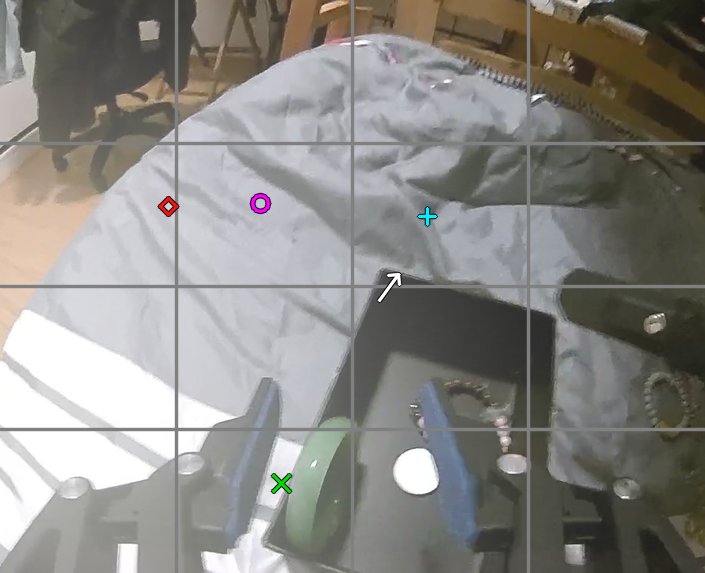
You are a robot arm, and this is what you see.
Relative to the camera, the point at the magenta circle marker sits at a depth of 13.3 in.
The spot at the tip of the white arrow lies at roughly 9.6 in from the camera.
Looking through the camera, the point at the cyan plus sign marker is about 13.5 in away.
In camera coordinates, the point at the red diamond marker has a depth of 12.6 in.
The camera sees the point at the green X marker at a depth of 8.1 in.
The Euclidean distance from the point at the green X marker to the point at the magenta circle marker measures 9.1 in.
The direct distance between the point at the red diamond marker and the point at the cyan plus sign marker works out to 9.1 in.
